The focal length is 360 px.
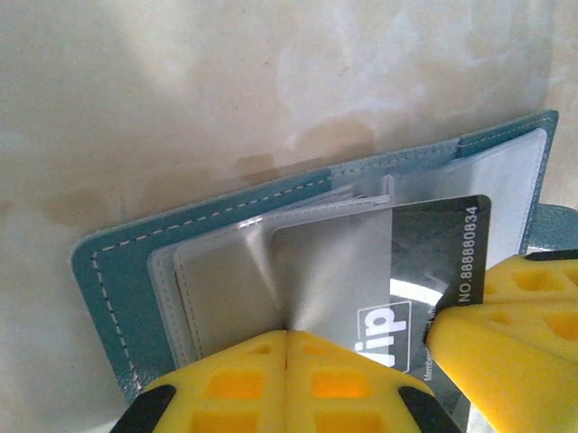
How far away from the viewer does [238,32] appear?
0.067 m

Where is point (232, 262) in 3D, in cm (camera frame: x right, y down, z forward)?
(-1.1, 0.9, 7.8)

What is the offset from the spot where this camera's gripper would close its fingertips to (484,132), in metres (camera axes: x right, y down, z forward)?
(0.061, -0.061, 0.014)

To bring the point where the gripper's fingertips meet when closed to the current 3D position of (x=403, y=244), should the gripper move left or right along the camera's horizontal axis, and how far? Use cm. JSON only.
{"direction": "right", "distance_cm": 2.9}

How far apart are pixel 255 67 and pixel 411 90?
0.047m

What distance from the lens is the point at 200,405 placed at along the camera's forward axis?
58mm

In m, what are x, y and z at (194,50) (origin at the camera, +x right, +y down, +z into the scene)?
(-0.016, -0.031, 0.064)

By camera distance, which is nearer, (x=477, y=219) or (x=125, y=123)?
(x=125, y=123)

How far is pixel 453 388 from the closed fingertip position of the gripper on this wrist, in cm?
5.9

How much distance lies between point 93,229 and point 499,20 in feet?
0.399

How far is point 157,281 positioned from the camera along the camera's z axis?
71mm

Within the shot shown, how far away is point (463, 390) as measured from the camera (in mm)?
92

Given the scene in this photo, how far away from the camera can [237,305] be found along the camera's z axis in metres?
0.082

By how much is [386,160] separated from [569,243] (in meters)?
0.105

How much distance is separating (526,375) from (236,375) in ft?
0.209

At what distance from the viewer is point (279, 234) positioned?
3.15 inches

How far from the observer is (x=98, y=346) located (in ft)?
0.244

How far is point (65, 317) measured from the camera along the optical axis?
6.9cm

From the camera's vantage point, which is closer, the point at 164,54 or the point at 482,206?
the point at 164,54

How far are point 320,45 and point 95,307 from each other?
0.232 feet

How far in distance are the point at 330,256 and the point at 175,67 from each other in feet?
0.171

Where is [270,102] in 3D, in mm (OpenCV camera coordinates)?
(-3, -25, 75)

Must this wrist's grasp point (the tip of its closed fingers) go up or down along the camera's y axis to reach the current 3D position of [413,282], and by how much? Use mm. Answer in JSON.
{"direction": "up", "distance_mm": 18}

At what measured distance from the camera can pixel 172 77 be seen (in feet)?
0.210

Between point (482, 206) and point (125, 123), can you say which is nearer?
point (125, 123)
